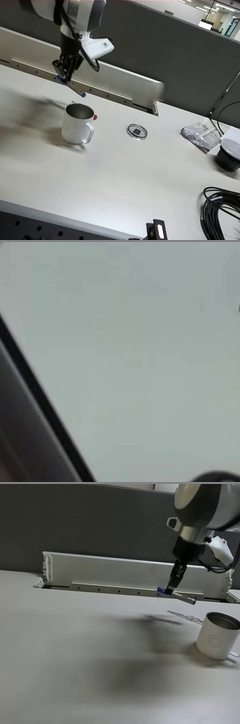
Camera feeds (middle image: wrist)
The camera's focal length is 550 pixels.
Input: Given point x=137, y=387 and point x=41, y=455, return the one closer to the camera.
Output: point x=137, y=387
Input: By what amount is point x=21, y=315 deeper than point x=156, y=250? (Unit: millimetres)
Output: 43
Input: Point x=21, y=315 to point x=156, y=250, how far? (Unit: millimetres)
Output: 83
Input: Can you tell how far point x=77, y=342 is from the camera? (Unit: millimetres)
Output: 298
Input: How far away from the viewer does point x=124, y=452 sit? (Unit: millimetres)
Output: 322
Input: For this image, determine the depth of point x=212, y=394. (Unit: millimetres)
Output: 283
